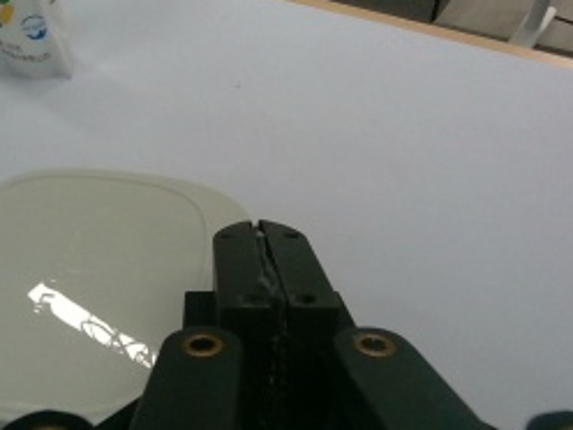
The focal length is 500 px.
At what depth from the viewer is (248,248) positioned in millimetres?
104

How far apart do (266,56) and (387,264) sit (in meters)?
0.207

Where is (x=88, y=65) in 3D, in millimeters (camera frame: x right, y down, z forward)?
(-157, -119, 386)

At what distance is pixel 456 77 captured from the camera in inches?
14.91

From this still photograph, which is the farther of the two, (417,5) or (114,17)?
(417,5)

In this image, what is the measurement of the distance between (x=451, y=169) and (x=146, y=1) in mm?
317

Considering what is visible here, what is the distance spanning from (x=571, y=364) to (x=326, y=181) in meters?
0.149

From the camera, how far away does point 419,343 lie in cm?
23.8

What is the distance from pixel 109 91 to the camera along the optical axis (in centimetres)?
36.3

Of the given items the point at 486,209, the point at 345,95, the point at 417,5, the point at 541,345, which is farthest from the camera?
the point at 417,5

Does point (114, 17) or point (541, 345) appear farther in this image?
point (114, 17)

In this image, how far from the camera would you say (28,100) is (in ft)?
1.163

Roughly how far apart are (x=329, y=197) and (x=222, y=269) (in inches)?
8.26

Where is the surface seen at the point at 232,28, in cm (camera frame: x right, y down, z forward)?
(-4.7, -15.6, 42.4)

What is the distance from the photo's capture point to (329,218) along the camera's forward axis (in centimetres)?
28.7

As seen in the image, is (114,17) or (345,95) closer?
(345,95)

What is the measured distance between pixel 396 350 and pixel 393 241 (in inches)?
8.24

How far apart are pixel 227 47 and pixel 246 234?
1.057 ft

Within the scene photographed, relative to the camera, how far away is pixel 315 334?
0.262 feet

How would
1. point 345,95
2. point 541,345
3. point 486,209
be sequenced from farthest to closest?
point 345,95, point 486,209, point 541,345

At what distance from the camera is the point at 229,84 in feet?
1.215

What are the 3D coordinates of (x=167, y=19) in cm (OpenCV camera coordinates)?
(-10.4, -17.1, 43.4)

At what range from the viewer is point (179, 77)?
0.376 m
